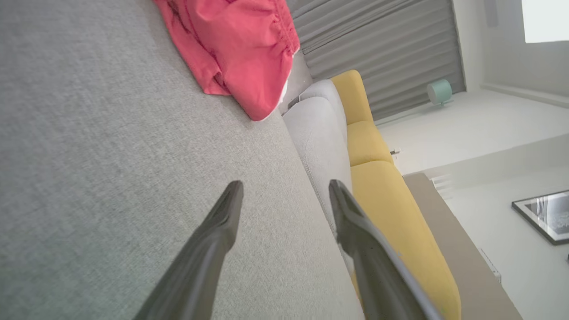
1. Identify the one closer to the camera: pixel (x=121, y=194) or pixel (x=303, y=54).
Pixel (x=121, y=194).
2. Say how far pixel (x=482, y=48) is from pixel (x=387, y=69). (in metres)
1.24 metres.
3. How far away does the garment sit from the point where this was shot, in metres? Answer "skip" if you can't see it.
0.20 metres.
